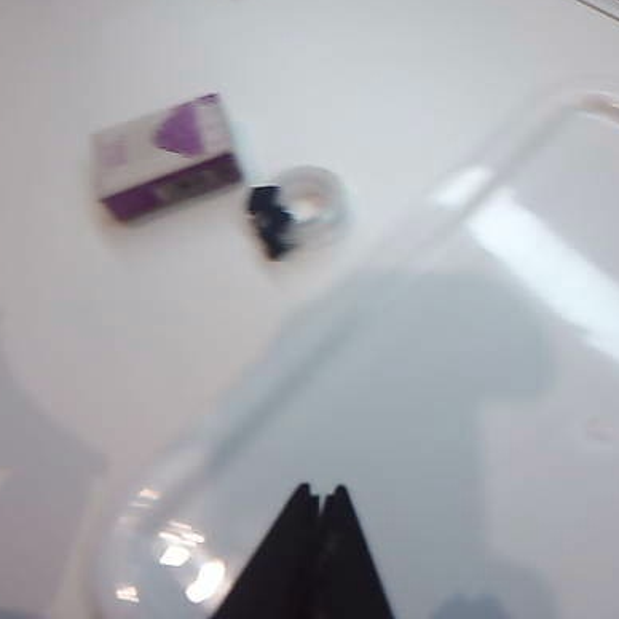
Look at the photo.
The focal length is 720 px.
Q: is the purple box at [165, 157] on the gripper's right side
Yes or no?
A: no
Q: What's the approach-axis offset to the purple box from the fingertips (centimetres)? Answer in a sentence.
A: To be level with the purple box, the gripper must still advance 28.9 cm.
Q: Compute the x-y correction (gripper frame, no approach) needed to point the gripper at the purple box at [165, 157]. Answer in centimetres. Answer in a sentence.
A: Aligning the claw with the purple box at [165, 157] in the tool frame takes 11.9 cm left and 8.7 cm down.
